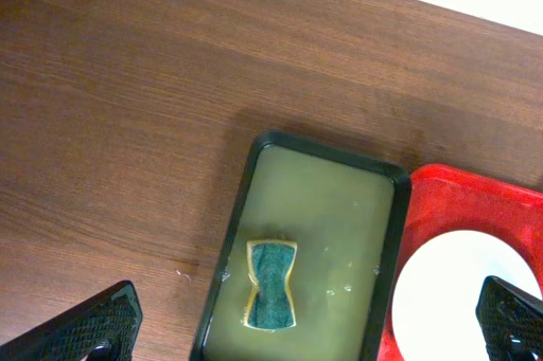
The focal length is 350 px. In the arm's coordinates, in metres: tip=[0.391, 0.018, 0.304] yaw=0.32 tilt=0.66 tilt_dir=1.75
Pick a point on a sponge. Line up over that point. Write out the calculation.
Sponge: pixel (272, 253)
Where the gripper would land: (280, 258)
Offset right in the image ≈ -0.010 m
Offset up in the image ≈ 0.005 m
Image right, in the arm's axes = (cos(yaw), sin(yaw)) = (cos(0.32), sin(0.32)) = (0.949, 0.315)
Image up, in the arm's axes = (-sin(yaw), cos(yaw)) = (-0.315, 0.949)
Move = offset right × image right + offset up × image up = -0.010 × (0.949, 0.315) + 0.005 × (-0.315, 0.949) = (-0.011, 0.002) m
Target = tip + move = (0.391, 0.018) + (-0.011, 0.002) = (0.380, 0.020) m
Length of the move = √((-0.011)² + 0.002²) = 0.011 m
Lined up before the move (within 0.02 m)? 0.011 < 0.02, so yes
